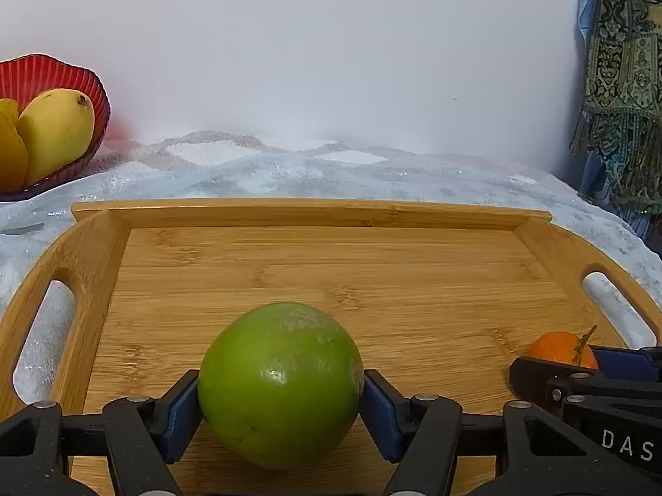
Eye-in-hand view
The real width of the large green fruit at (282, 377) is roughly 2in.
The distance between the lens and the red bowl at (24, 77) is 16in.
